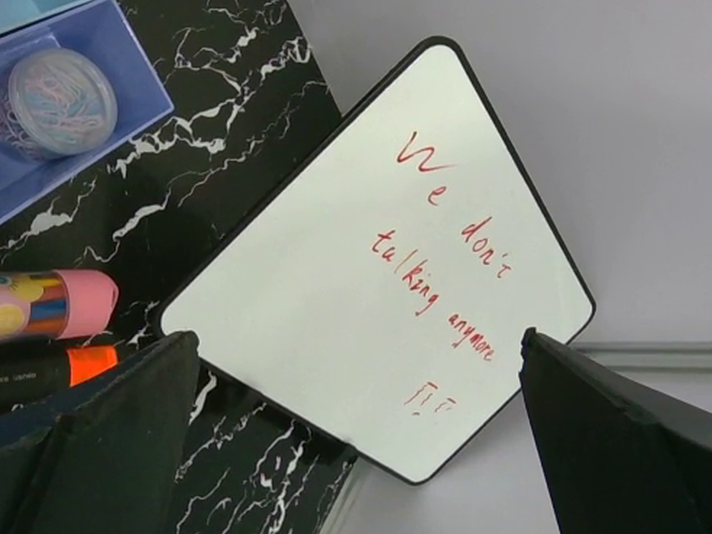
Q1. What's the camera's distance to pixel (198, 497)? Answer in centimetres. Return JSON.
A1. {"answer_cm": 45}

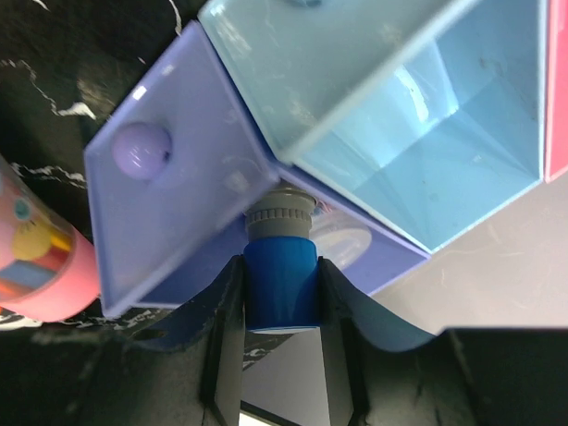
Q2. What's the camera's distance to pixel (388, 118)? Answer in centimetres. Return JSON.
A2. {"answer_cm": 21}

